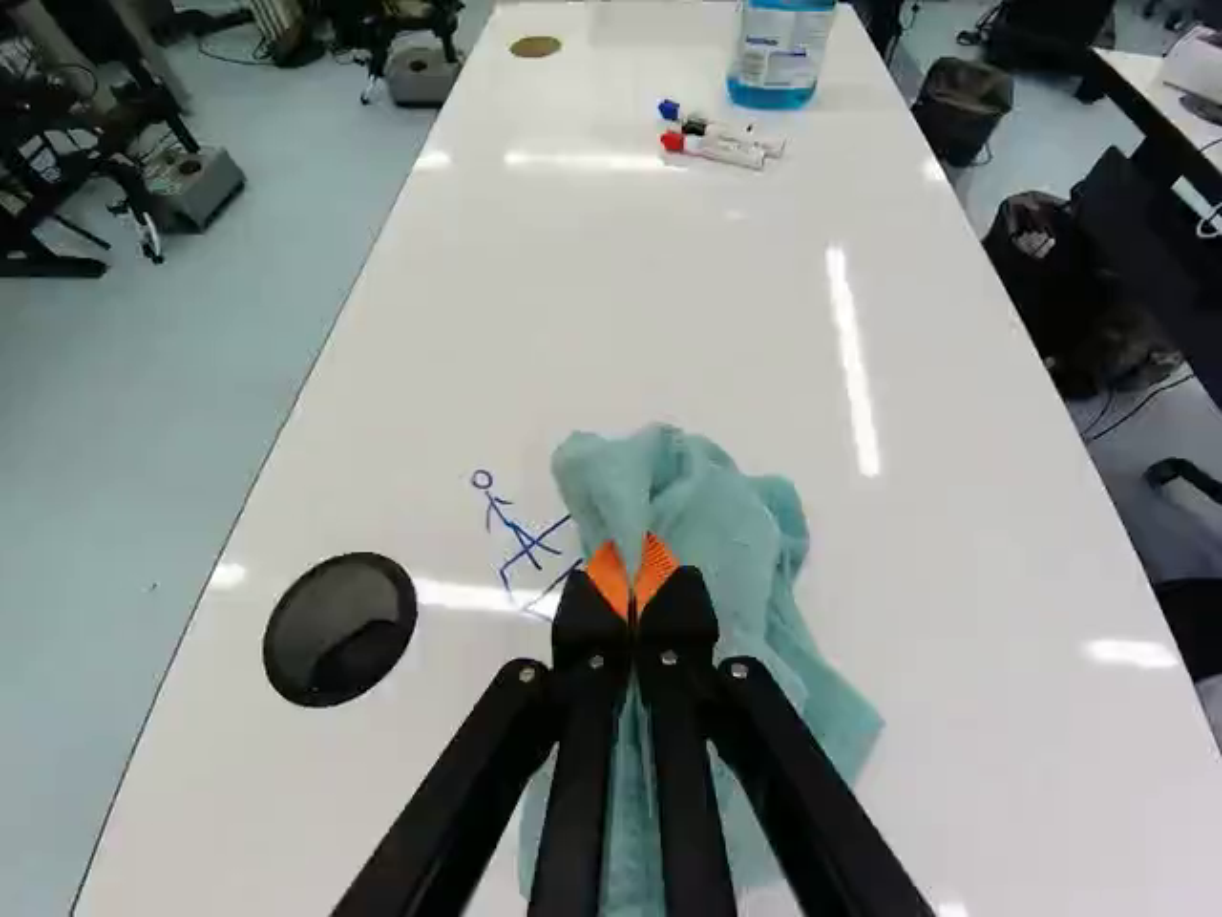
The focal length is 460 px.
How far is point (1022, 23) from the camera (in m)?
2.191
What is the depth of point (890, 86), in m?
0.603
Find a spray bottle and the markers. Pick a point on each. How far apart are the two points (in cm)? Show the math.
Spray bottle: at (781, 56), depth ≈ 51.7 cm
Markers: at (736, 146), depth ≈ 50.2 cm
Gap in the image plane ≈ 13.3 cm
Depth gap = 51.7 - 50.2 = 1.5 cm
Total distance = √(gap in the image plane² + depth gap²) = √(13.3² + 1.5²) = 13.4 cm
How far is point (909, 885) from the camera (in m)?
0.078
